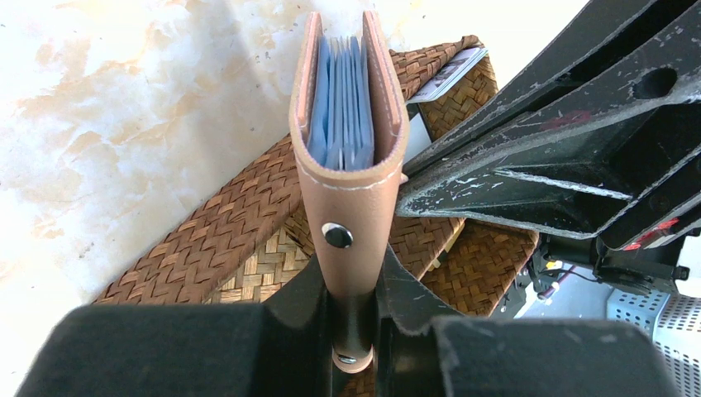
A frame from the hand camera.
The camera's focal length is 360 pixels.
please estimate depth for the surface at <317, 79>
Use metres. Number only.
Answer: 0.088
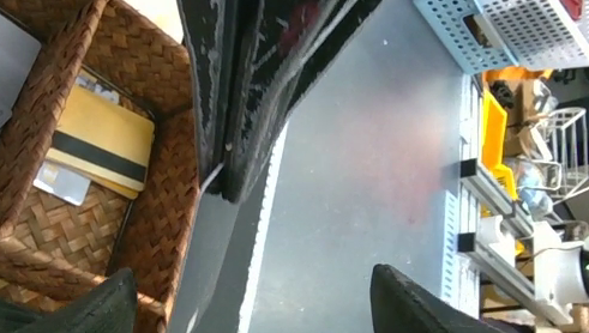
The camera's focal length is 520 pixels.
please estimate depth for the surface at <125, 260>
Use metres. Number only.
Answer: 0.329
